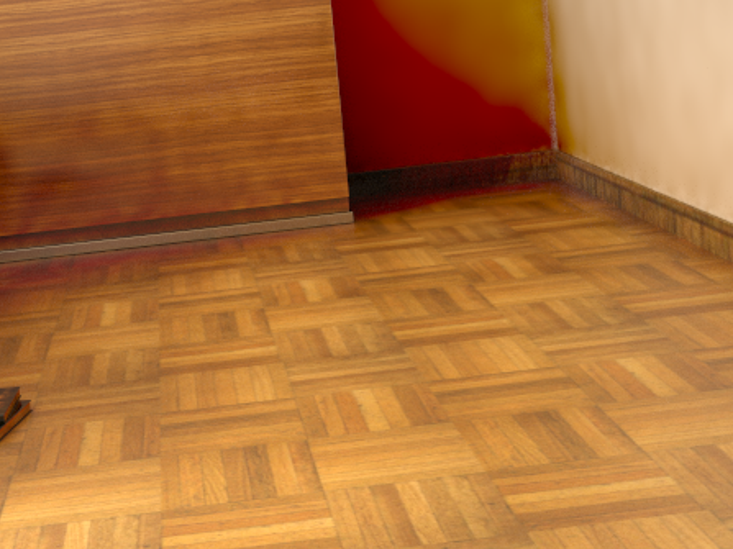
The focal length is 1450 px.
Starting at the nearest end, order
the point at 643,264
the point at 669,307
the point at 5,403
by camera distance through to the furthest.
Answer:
the point at 5,403 < the point at 669,307 < the point at 643,264

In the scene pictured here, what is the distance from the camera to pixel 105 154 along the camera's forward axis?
445 centimetres

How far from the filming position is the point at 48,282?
4110 millimetres

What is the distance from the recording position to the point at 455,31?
16.3 feet

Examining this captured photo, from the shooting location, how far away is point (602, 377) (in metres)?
2.79

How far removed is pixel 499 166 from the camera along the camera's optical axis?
16.7 ft

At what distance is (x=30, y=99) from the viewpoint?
14.4ft

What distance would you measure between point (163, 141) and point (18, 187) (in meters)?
0.47

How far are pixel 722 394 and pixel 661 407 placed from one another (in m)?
0.12

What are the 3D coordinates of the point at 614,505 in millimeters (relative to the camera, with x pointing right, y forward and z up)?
(359, 2172, -337)

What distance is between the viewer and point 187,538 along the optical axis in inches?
85.3

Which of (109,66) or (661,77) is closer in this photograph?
(661,77)

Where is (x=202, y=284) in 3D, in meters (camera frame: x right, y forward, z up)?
(-0.44, 3.91, -0.03)

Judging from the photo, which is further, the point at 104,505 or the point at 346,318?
the point at 346,318

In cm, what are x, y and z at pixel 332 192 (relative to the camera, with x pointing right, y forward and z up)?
(-11, 457, 26)

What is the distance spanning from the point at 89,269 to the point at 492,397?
73.6 inches

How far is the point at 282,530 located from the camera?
217 centimetres

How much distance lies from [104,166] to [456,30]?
1334 millimetres

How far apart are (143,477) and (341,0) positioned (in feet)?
9.11

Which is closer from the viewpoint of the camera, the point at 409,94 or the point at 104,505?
the point at 104,505

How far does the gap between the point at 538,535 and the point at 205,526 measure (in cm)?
50

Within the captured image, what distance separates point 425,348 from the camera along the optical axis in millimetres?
3094

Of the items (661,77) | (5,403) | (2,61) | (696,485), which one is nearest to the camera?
(696,485)
